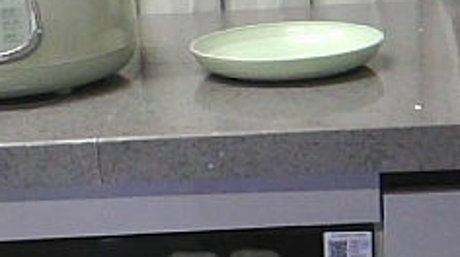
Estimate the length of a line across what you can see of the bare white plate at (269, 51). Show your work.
Real size ≈ 19.0 cm
Endpoints: (191, 51), (375, 51)
Apparent size = 375 - 191 = 184 px
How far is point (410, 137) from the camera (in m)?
0.761
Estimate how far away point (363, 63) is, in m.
0.975
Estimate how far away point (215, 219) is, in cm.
79.7
